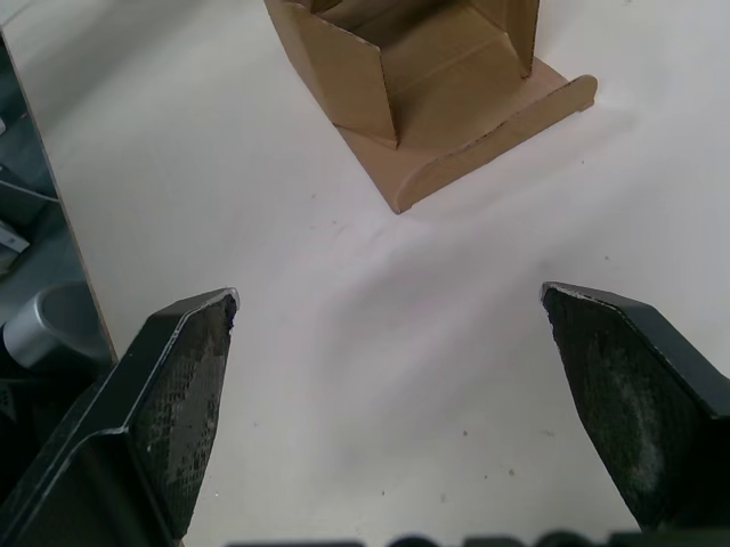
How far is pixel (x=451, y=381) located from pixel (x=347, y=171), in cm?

9.7 centimetres

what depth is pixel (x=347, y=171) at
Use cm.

18.7 centimetres

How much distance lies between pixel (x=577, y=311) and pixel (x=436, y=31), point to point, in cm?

17.0 centimetres

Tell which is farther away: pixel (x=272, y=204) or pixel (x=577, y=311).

pixel (x=272, y=204)

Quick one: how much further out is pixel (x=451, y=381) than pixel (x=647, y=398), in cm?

6.7 centimetres

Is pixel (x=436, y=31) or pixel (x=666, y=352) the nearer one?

pixel (x=666, y=352)

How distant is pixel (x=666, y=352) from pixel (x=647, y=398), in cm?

0.8 centimetres

